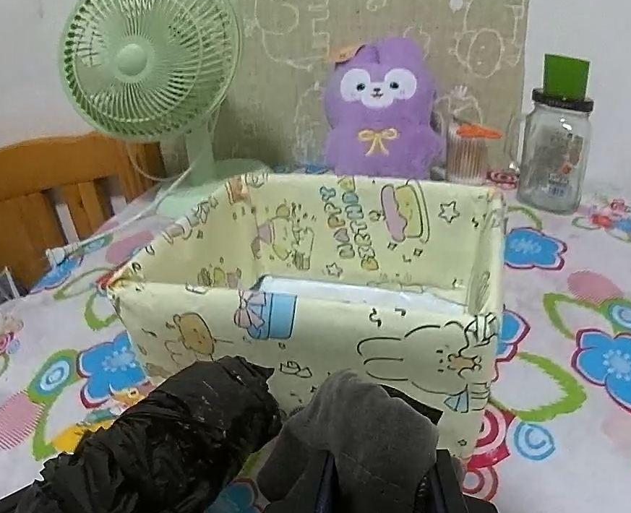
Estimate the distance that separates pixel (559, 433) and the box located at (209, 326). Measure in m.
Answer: 0.20
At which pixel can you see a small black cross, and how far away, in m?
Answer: no small black cross visible
